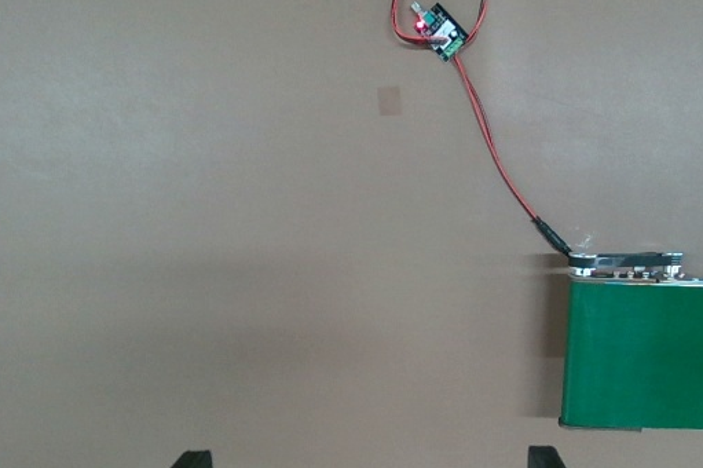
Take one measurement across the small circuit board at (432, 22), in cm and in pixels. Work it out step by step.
Actual span ~ 6.6 cm
Opposite edges: (415, 3), (457, 50)
Span in the image = sqrt((457 - 415)**2 + (50 - 3)**2) = 63 px
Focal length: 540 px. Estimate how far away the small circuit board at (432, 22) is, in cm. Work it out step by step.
Distance from the camera = focal length * actual span / span in the image = 540 * 6.6 / 63 = 56.6 cm
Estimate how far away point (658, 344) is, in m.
0.524
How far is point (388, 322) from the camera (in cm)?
60.0
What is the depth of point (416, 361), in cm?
60.6
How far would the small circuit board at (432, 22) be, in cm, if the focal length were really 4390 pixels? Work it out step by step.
Distance from the camera = focal length * actual span / span in the image = 4390 * 6.6 / 63 = 459.9 cm
